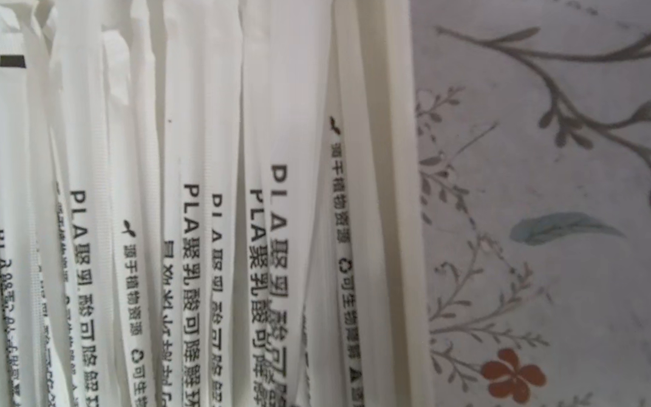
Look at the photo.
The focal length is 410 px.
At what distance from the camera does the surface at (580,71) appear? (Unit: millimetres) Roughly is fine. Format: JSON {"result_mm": 112}
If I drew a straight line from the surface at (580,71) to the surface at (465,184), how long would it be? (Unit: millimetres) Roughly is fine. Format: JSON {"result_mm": 37}
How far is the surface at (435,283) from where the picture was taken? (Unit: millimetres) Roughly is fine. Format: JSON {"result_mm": 120}
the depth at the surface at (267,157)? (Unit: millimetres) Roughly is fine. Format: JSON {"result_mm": 119}
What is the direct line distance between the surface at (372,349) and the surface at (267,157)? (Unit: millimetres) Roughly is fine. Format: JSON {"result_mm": 60}
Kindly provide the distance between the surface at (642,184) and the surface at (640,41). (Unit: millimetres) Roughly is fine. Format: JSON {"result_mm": 33}
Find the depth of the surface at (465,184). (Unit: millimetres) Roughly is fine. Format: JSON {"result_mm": 118}
